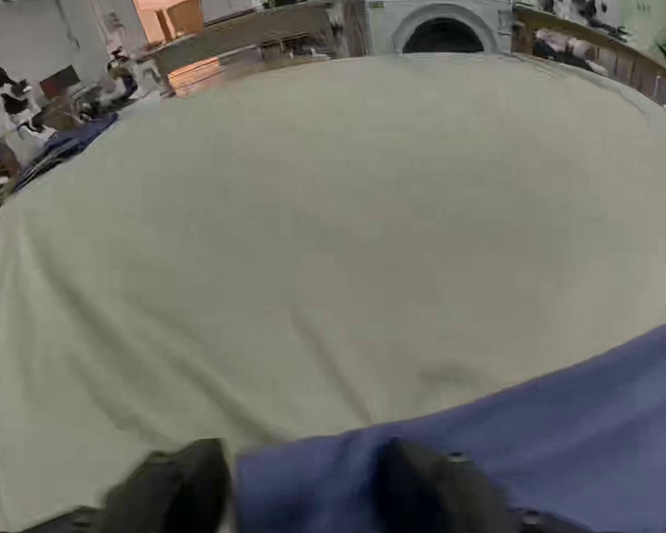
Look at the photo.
The camera is separated from the point at [521, 200] by 19 cm.
The camera is separated from the point at [252, 395] by 12 cm.
The camera is separated from the point at [43, 291] by 18 cm.
The camera is separated from the point at [378, 293] by 15 cm.
The camera is separated from the point at [254, 213] by 20 cm.
